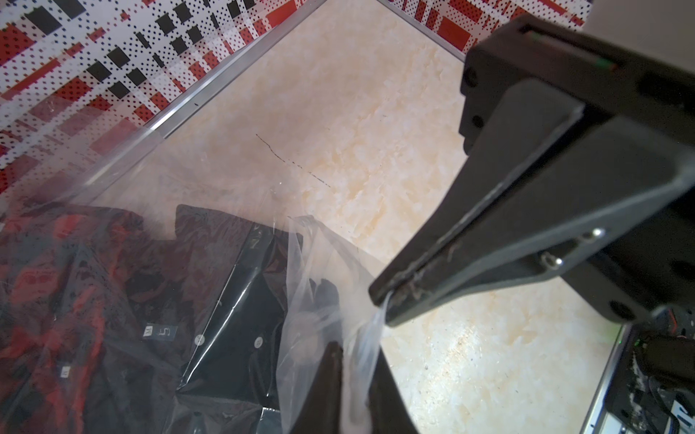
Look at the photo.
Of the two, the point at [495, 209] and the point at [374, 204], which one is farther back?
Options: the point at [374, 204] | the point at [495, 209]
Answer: the point at [374, 204]
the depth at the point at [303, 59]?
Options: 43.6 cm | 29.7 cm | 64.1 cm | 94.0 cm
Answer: 43.6 cm
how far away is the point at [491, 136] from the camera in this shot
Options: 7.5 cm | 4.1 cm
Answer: 7.5 cm
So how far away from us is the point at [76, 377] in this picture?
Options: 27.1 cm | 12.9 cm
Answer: 27.1 cm
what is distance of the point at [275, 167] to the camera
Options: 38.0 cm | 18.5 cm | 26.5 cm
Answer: 38.0 cm
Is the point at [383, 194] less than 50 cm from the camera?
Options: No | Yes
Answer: Yes
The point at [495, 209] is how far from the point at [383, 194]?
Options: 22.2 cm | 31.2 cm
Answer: 31.2 cm
